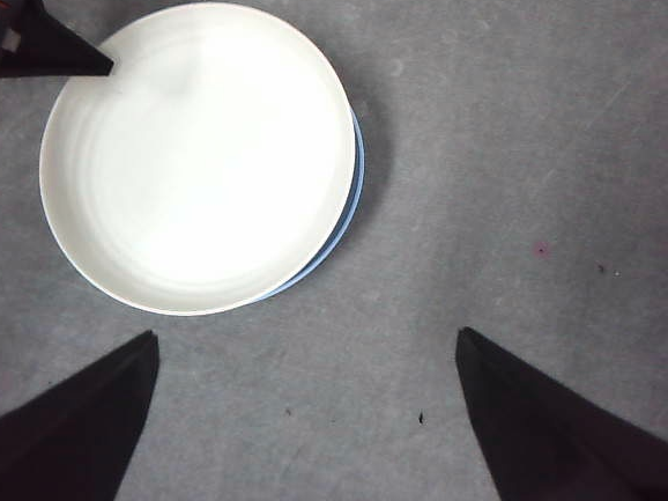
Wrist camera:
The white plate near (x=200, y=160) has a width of 21.2 centimeters.
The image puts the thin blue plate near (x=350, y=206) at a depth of 34.6 centimeters.
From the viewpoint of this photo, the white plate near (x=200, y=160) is 37.0 centimeters away.
